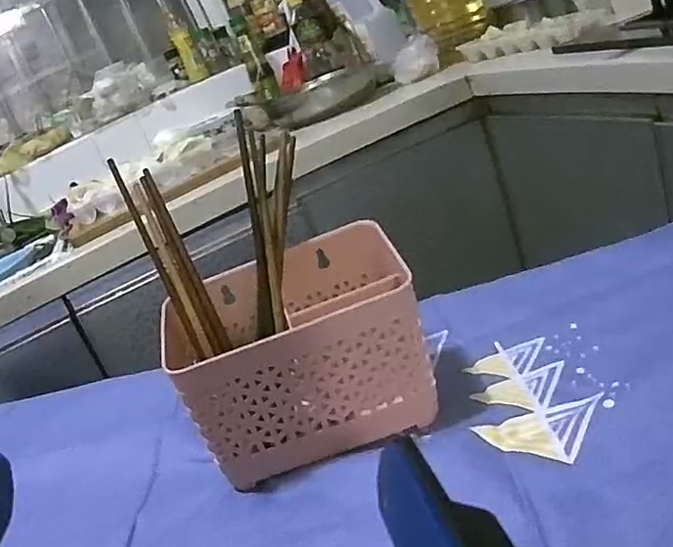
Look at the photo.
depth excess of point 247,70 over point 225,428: 99.0 centimeters
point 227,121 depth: 107.6 centimeters
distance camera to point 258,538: 34.8 centimeters
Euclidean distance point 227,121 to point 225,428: 80.8 centimeters
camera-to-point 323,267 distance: 44.7 centimeters
